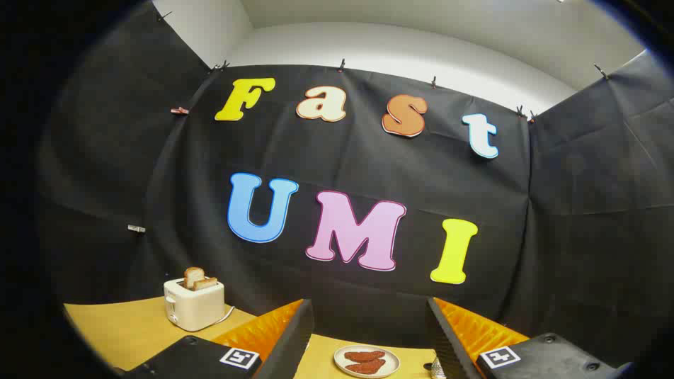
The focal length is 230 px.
Depth estimate for the toaster at (195,304), please. [inches]
Answer:
20.5 inches
Find the depth of the plate at (366,360). [inches]
Answer:
19.0 inches
Does the gap between the lens and pixel (521,263) exceed 10 inches?
Answer:
yes
What's the distance to pixel (503,305) from the camera position (inches)?
Answer:
26.7 inches
Distance of pixel (521,263) relative to the plate at (366,360) (inches)?
Answer:
30.5 inches
closest to cam between pixel (372,150) and pixel (435,270)?
Answer:
pixel (435,270)
quick check: pixel (192,285) or pixel (377,74) closer to cam?
Answer:
pixel (192,285)
